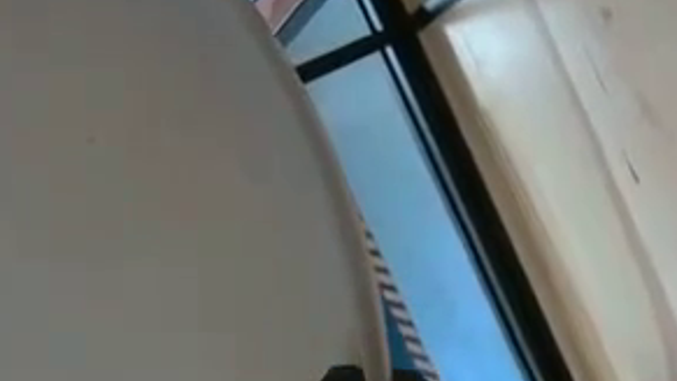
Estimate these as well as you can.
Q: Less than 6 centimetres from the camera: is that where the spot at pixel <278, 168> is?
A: no
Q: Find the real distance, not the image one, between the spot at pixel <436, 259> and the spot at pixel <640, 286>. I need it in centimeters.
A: 14.5
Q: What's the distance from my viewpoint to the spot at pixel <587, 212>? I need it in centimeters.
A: 39.6
